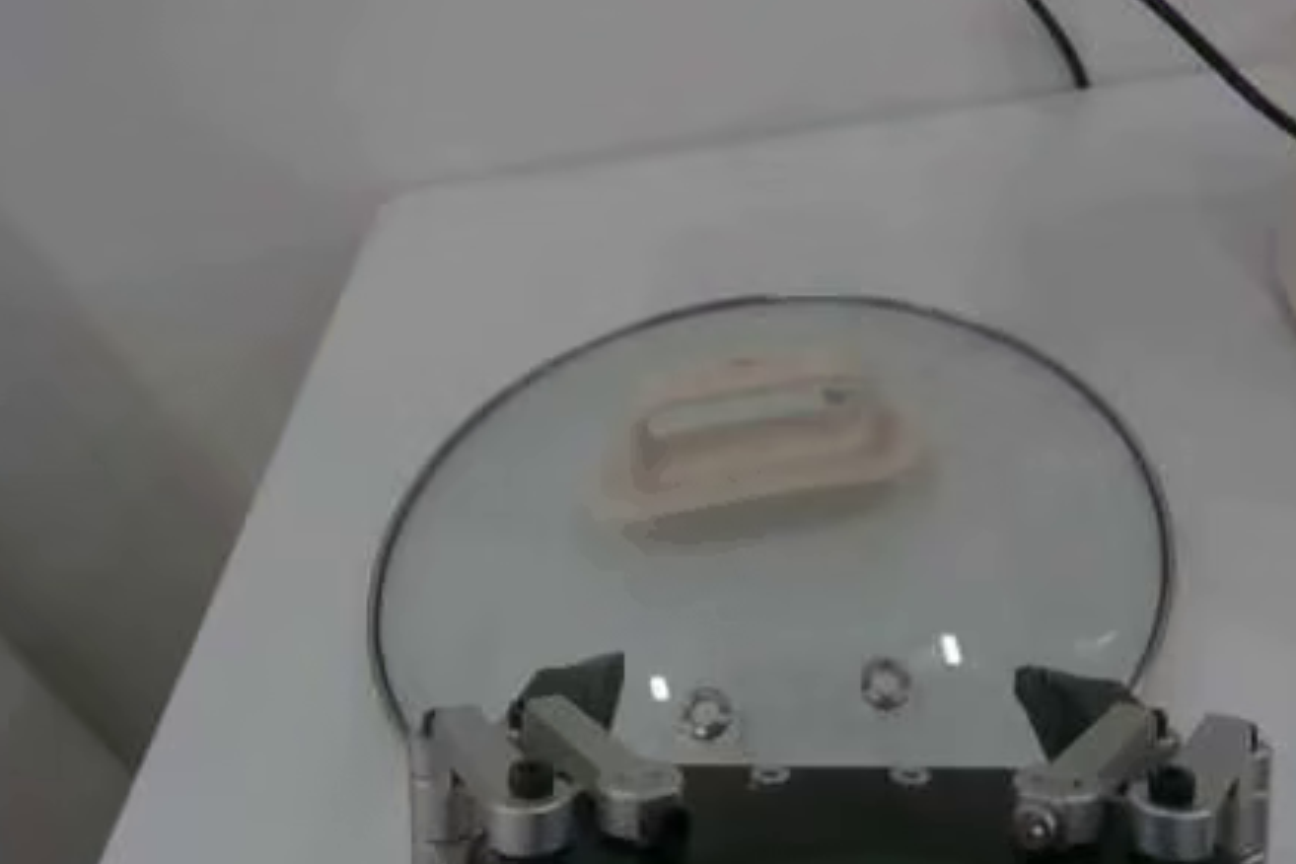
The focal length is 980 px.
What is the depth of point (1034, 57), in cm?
61.1
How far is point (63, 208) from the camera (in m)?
0.583
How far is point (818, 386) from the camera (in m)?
0.310
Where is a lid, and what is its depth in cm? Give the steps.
Location: (803, 498)
Edge pixels: (389, 532), (1167, 532)
Apparent span = 1167 - 389 = 778 px
Physical span ≈ 28.0 cm
Distance from the camera = focal length × physical span / apparent span = 980 × 28.0 / 778 = 35.3 cm
